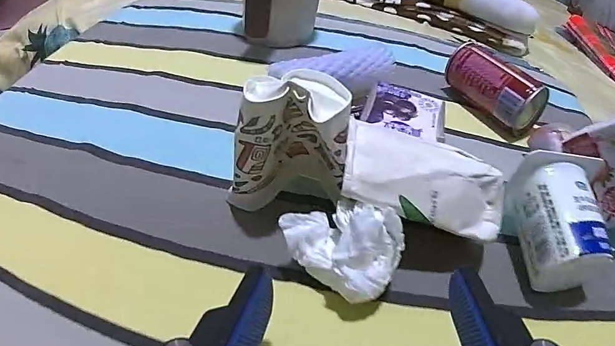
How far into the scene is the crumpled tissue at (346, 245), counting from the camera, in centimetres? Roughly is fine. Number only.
15
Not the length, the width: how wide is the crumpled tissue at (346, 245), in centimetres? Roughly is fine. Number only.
5
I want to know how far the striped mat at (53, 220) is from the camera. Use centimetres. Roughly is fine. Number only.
16
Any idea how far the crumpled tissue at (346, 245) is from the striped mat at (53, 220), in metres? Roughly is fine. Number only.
0.16
